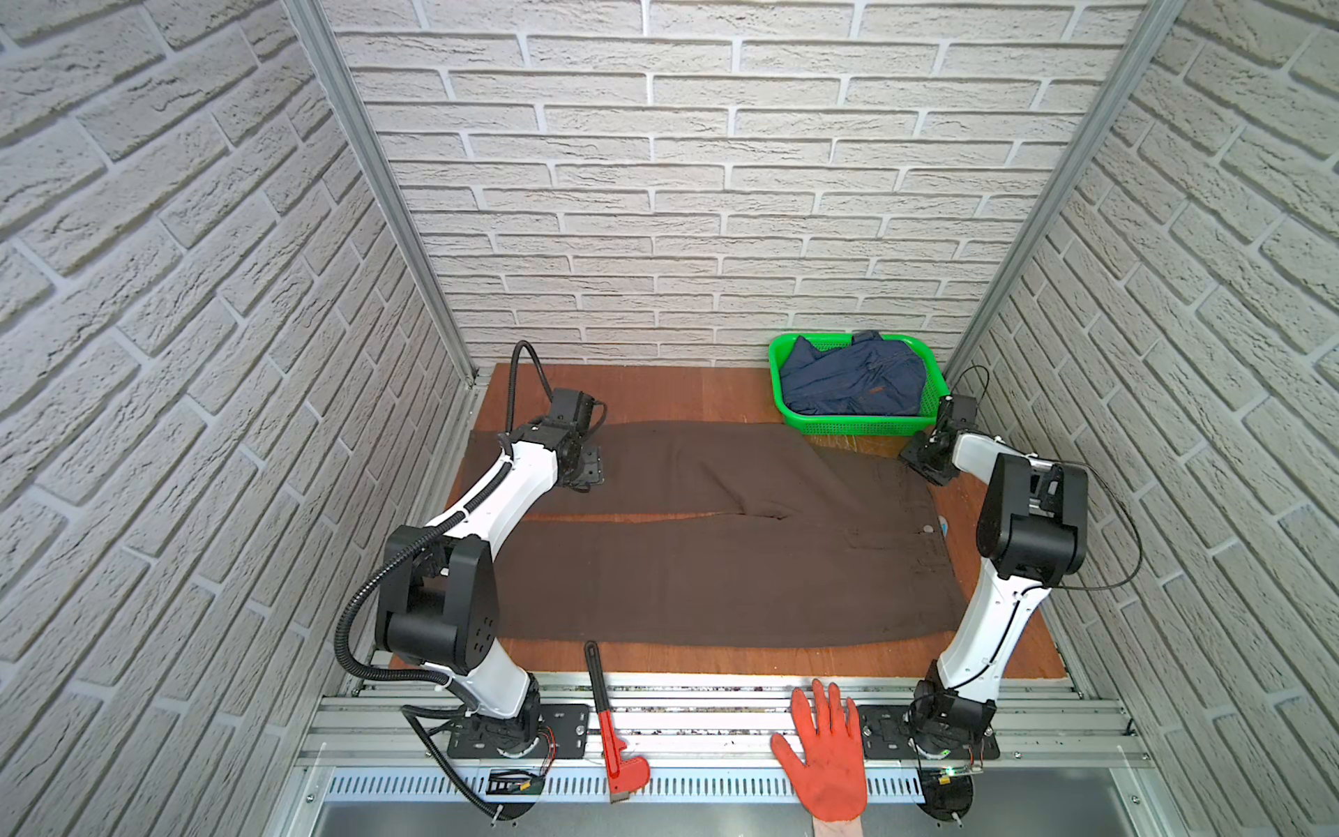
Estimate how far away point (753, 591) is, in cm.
89.7
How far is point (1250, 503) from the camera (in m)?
0.605
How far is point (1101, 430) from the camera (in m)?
0.826
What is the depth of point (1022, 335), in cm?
103.2
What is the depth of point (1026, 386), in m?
1.016
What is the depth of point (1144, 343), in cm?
74.9
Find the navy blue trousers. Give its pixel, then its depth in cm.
(872, 375), 114.7 cm
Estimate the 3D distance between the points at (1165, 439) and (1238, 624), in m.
0.243
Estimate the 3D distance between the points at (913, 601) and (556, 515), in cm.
67.1
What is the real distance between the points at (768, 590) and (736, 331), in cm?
59.5
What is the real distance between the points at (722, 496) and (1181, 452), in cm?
69.2
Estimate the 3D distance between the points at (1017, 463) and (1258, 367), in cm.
30.8
